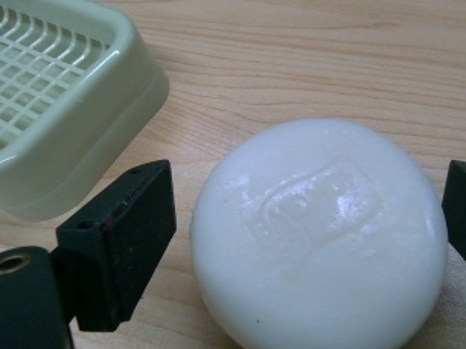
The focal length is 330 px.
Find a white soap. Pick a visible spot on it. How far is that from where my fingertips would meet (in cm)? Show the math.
Where the fingertips would meet: at (305, 185), depth ≈ 11.2 cm
White soap: at (320, 235), depth ≈ 7.8 cm
Ahead = object depth − fingertip depth = 7.8 − 11.2 = -3.4 cm
Right of the fingertips ≈ 0.1 cm
Down from the fingertips ≈ 1.0 cm
Total distance = √(ahead² + right² + down²) = √((-3.4)² + 0.1² + 1.0²) = 3.5 cm
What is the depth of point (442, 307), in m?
0.101
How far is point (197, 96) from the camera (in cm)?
15.1
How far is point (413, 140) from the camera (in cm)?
13.0
